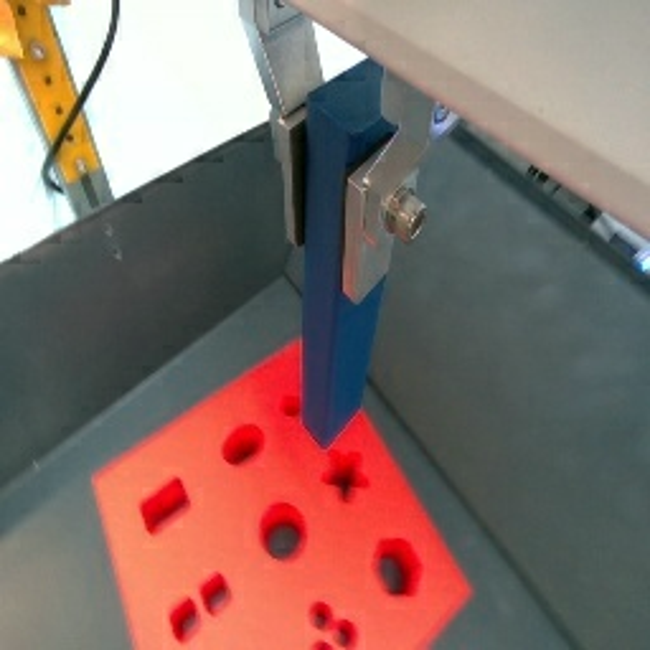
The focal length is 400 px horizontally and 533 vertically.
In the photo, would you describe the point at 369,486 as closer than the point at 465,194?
Yes

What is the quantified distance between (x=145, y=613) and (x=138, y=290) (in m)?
0.222

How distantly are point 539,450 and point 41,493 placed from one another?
468 millimetres

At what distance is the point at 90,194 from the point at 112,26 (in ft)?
0.412

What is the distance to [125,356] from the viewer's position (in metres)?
0.412

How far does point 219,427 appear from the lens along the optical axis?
1.201 ft

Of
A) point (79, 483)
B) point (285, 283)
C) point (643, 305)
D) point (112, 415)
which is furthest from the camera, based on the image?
point (285, 283)

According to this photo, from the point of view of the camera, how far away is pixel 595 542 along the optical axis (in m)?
0.335

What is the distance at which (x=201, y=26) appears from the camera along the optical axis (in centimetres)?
44.7

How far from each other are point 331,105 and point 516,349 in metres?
0.315

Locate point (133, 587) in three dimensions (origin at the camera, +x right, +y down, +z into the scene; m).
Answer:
(-0.142, 0.151, 0.301)

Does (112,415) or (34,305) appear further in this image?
(112,415)

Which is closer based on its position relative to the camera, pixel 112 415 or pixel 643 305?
pixel 643 305

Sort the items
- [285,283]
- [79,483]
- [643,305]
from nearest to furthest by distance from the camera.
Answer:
[643,305] → [79,483] → [285,283]

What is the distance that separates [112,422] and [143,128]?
0.239 m

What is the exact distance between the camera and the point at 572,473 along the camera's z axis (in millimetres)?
345

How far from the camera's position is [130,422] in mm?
414

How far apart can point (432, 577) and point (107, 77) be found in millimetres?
454

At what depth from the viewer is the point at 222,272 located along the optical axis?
1.503 feet

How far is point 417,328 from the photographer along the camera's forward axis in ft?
1.388

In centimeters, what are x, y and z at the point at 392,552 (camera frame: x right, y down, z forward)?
(6.6, 15.0, 34.8)

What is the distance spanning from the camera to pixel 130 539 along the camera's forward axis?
317 millimetres

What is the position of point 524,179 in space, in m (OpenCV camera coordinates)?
(0.195, -0.104, 0.371)
